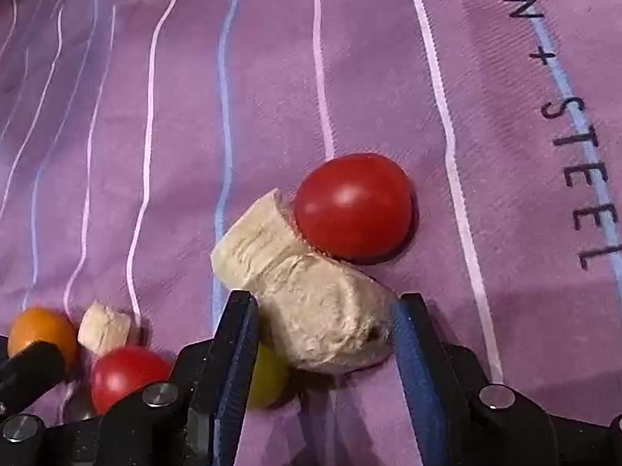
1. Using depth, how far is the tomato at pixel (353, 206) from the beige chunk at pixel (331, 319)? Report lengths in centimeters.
~3.1 centimeters.
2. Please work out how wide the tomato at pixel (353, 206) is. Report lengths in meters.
~0.035 meters.
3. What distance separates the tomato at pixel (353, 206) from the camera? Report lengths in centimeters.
~12.6 centimeters.
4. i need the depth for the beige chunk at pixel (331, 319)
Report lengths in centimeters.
~11.4 centimeters.
